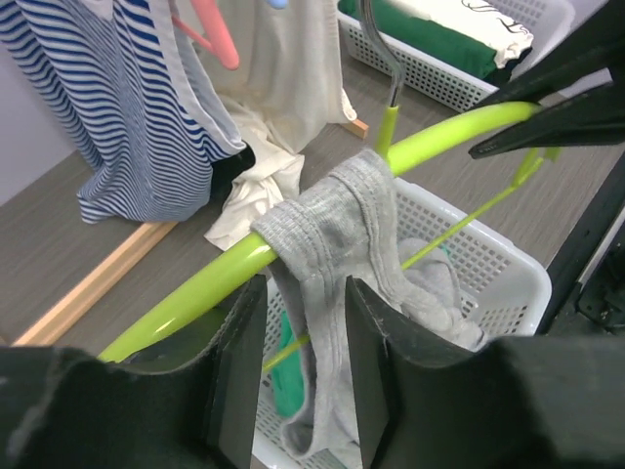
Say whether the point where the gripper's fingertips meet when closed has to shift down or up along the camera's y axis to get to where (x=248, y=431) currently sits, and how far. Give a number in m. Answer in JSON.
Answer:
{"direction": "down", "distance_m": 0.036}

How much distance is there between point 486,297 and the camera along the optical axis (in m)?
0.501

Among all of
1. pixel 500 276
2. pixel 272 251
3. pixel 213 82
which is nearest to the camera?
pixel 272 251

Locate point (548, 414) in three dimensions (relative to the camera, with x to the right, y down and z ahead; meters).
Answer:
(0.019, 0.015, 0.031)

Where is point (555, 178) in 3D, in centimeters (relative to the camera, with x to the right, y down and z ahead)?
(39.1, -9.4, 61.4)

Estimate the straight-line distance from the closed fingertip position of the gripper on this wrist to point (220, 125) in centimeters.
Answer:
19.4

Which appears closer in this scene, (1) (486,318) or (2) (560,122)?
(2) (560,122)

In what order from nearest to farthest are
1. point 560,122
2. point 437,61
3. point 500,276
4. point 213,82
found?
1. point 560,122
2. point 500,276
3. point 213,82
4. point 437,61

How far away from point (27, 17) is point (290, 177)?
33.0cm

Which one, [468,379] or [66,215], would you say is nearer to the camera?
[468,379]

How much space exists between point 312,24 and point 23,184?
55.3 cm

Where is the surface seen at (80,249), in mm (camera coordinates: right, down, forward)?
(-350, 20, 571)

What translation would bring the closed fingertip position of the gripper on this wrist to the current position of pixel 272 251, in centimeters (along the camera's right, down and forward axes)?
(-0.9, -1.4, -3.1)

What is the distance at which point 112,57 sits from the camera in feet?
0.986

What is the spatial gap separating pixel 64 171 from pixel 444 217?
0.601 metres

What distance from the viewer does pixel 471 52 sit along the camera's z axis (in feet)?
1.908

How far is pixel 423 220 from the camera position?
19.57 inches

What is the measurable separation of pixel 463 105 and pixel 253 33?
396mm

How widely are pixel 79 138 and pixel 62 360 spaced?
56.9 cm

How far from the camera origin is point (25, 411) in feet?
0.100

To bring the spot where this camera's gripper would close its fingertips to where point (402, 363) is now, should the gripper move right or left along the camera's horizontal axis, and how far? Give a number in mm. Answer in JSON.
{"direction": "right", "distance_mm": 18}

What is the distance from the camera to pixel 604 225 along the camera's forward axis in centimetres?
58.6

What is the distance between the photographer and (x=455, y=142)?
135 millimetres

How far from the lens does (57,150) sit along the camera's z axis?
2.046ft

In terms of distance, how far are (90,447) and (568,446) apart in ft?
0.138

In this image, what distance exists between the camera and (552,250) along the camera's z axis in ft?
1.851

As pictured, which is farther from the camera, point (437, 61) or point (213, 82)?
point (437, 61)
